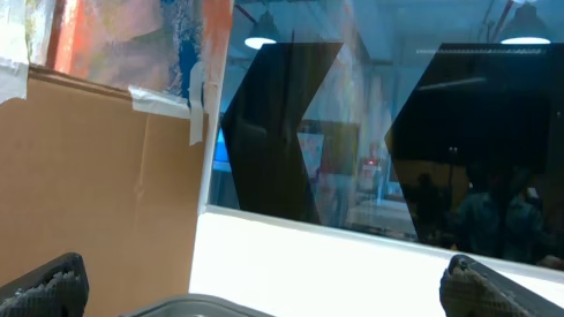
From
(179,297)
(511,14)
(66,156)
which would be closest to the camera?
(66,156)

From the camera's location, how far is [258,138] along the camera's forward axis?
90.8cm

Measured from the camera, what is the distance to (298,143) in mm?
878

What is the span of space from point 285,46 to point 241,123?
215 millimetres

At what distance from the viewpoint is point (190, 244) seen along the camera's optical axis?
89.3cm

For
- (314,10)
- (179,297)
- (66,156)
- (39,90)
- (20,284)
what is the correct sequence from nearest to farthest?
1. (20,284)
2. (39,90)
3. (66,156)
4. (179,297)
5. (314,10)

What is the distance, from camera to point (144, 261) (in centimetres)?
75.3

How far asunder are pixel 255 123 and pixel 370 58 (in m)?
0.31

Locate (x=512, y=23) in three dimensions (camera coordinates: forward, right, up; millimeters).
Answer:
(745, 454, 267)

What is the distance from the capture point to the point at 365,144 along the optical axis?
2.725 ft

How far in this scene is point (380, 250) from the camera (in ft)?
2.58

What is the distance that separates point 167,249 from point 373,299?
44.4 cm

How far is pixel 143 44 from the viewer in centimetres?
67.4

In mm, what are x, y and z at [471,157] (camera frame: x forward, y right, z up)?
(765, 376, 3)

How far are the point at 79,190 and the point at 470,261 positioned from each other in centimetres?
61.6

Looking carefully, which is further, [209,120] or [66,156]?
[209,120]

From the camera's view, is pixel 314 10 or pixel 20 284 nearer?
pixel 20 284

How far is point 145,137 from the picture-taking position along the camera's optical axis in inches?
27.73

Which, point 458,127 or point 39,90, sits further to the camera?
point 458,127

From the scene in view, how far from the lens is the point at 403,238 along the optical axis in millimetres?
801

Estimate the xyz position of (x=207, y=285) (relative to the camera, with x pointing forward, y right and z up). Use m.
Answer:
(0.907, -0.182, -0.305)

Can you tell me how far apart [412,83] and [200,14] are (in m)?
0.49

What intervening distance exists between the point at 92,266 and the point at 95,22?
40.9 centimetres
